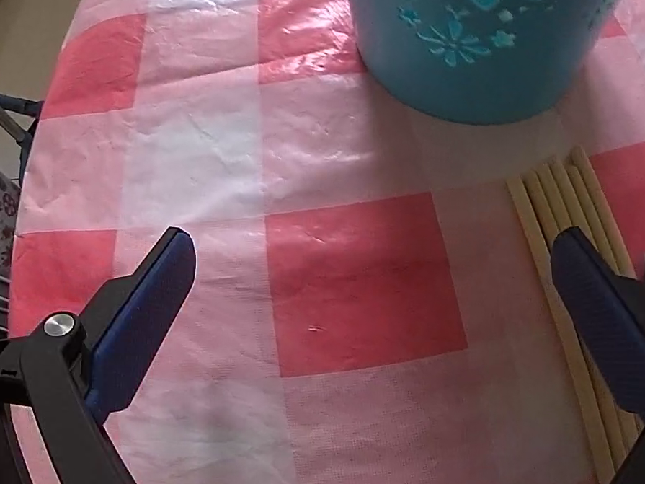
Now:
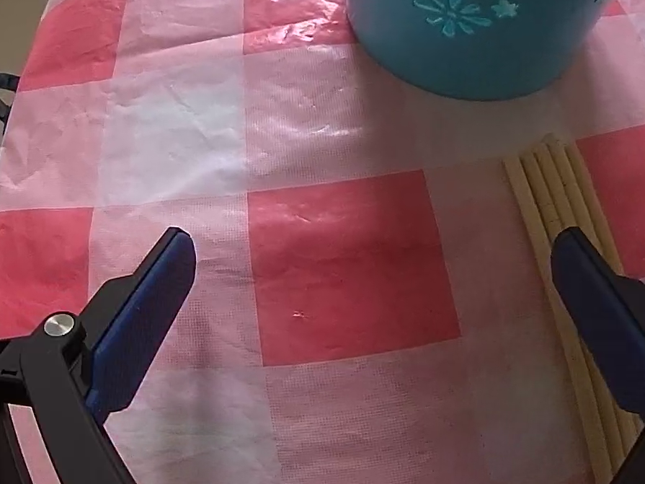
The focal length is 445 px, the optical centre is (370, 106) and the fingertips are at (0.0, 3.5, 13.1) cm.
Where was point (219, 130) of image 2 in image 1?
[237, 156]
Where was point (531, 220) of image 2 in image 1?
[533, 237]
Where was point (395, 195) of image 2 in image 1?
[404, 215]
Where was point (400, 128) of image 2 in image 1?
[408, 153]
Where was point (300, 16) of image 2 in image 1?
[312, 47]
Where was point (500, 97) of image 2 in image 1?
[503, 120]
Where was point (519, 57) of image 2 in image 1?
[519, 82]
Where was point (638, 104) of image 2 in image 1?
[638, 122]
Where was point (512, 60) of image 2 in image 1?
[512, 85]
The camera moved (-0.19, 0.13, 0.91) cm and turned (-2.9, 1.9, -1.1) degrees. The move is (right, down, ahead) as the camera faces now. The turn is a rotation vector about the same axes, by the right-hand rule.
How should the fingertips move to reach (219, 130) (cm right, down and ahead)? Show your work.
Same point in image 1: (237, 156)
Lens distortion: small
Without the rotation = (237, 156) rotated by (2.9, -1.9, 1.1) degrees = (221, 131)
Shift in x = 221 − 219 = 2 px, too small to triangulate
Depth ≈ 15.4 cm
Right of the camera ≈ -5.5 cm
Down from the camera ≈ 0.8 cm
From the fingertips = (right, down, depth) − fingertips = (-5.5, 0.8, 15.4) − (0.0, 3.5, 13.1) = (-5.5, -2.7, 2.3) cm
Would closing now pinch that exact spot? no
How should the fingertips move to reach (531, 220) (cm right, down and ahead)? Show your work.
Same point in image 1: (533, 237)
Lens distortion: too large to triangulate
Depth ≈ 13.7 cm
Right of the camera ≈ 5.3 cm
Down from the camera ≈ 3.8 cm
From the fingertips = (right, down, depth) − fingertips = (5.3, 3.8, 13.7) − (0.0, 3.5, 13.1) = (5.3, 0.3, 0.6) cm
Would closing now pinch that exact spot? no
